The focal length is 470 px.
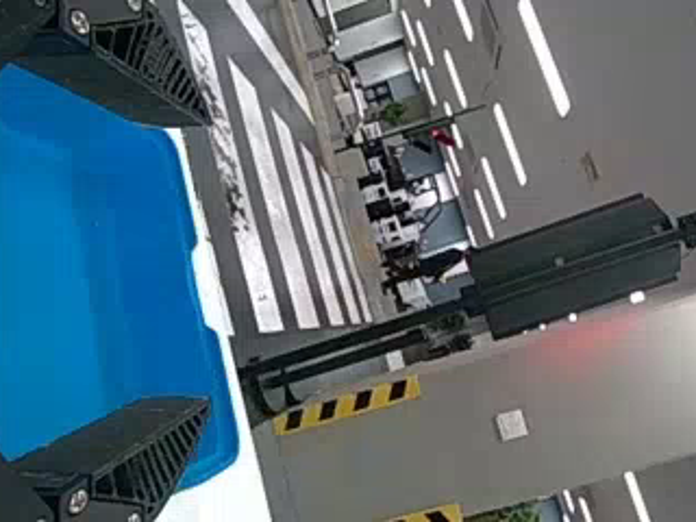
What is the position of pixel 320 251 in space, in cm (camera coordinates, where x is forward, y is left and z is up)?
(485.7, 26.7, 10.1)

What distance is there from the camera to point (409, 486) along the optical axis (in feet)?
7.584

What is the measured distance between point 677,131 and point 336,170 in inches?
197.77

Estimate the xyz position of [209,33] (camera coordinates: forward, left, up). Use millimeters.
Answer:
(3506, 1001, 1662)

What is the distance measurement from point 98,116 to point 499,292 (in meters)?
1.423

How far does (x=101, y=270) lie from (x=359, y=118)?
8215mm

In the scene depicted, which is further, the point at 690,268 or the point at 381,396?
the point at 690,268

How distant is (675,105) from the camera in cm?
265.9

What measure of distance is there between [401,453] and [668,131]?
253.6 centimetres

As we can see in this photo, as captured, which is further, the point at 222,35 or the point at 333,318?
the point at 333,318

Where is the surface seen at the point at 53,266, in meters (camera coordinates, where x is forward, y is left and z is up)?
(0.391, 0.233, -0.004)

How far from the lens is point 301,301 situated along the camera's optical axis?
3654 mm

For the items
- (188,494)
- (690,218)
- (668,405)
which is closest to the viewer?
(188,494)

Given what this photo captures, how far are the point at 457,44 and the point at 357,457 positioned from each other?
6.365m

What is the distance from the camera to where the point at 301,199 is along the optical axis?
4659 mm

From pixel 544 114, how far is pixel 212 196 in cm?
384.4

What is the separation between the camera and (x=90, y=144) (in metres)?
0.443

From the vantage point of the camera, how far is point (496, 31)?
5.564 metres

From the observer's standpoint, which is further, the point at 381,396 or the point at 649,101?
the point at 649,101

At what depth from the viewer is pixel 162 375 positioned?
433 millimetres

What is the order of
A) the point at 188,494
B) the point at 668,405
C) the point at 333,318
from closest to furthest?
the point at 188,494 < the point at 668,405 < the point at 333,318

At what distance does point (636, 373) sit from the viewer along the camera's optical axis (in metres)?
2.145

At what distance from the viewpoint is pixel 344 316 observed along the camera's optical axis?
500.6cm
